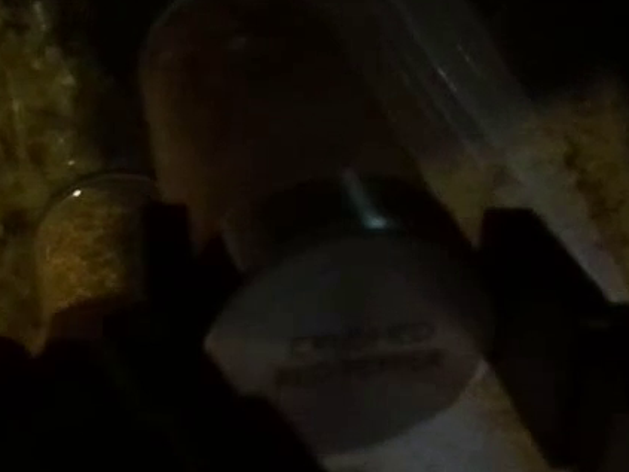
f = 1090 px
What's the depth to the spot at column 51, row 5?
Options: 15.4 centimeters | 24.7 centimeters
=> 24.7 centimeters
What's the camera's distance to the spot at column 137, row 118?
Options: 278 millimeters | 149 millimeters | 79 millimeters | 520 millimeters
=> 278 millimeters
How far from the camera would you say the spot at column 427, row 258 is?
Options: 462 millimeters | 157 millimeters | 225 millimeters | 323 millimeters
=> 157 millimeters
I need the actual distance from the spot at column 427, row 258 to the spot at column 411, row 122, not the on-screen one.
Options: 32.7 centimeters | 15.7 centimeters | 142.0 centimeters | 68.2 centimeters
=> 15.7 centimeters
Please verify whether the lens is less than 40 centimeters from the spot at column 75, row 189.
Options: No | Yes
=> Yes
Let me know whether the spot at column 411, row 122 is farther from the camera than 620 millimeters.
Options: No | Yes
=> No
